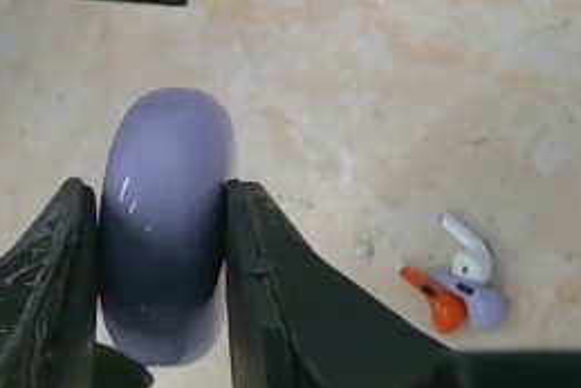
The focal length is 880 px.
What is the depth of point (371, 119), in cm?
39.8
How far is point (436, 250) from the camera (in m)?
0.361
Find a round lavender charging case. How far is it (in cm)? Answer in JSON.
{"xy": [167, 229], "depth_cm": 13.5}
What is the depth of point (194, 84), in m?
0.459
